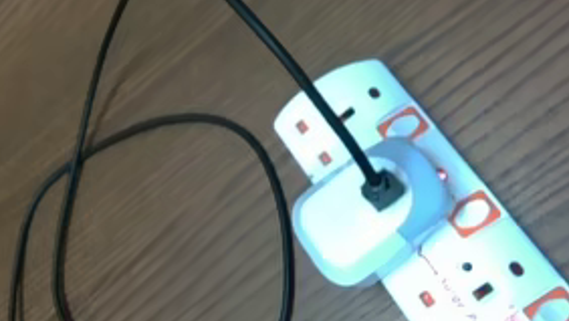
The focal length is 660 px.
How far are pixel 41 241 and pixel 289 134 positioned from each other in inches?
7.95

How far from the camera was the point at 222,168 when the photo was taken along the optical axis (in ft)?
1.29

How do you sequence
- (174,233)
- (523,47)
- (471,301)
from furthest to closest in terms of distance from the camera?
(174,233), (523,47), (471,301)

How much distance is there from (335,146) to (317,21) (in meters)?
0.09

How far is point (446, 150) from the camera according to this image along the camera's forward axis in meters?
0.32

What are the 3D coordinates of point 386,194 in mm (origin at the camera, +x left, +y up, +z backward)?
(-42, -15, -284)

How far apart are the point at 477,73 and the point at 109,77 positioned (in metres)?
0.24

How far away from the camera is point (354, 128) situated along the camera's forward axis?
337 mm

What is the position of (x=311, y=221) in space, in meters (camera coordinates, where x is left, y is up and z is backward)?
(-0.012, -0.028, -0.303)

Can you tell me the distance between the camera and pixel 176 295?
38.6cm

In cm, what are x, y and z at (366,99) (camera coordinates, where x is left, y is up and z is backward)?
(-4.0, 3.0, -34.0)

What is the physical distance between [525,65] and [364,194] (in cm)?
11.4

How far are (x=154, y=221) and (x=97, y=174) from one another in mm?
58

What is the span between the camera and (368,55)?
37.2 centimetres

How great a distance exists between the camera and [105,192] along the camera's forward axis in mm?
423

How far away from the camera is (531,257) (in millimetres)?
298

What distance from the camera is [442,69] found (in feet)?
1.16

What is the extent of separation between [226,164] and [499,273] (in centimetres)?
16.7

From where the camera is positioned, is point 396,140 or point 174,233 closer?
point 396,140

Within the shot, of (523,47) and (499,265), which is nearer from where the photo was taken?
(499,265)

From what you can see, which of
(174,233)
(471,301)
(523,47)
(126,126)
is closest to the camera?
(471,301)

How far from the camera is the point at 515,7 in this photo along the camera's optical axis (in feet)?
1.14
